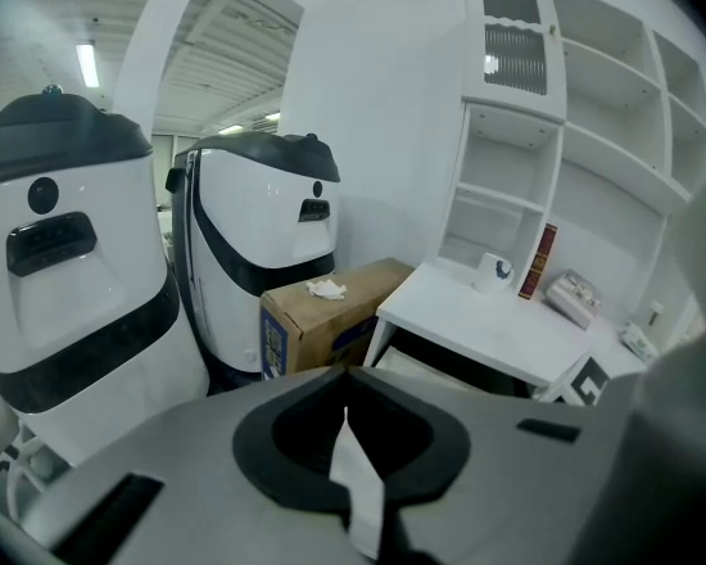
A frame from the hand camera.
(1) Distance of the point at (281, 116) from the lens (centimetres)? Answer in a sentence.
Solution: From where the picture was taken, the point at (281, 116) is about 103.7 centimetres away.
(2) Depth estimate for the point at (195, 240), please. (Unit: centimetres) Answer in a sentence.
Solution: Seen from the camera, the point at (195, 240) lies at a depth of 52.8 centimetres.
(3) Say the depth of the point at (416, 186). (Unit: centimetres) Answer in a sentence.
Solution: Along the camera's viewing axis, the point at (416, 186) is 77.6 centimetres out.
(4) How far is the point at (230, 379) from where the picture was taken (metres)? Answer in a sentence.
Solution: The range from the camera to the point at (230, 379) is 0.698 metres.
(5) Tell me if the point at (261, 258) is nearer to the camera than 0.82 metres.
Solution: yes
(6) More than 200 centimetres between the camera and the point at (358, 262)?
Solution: no
